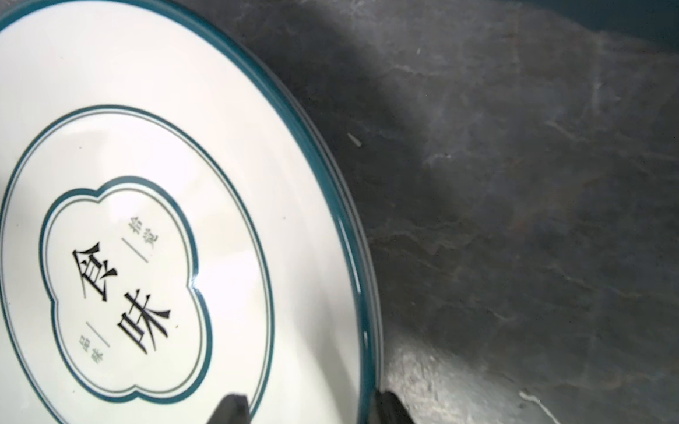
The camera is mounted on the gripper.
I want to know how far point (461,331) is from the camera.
4.9 in
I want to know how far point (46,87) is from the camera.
5.1 in
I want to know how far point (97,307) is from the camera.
5.8 in
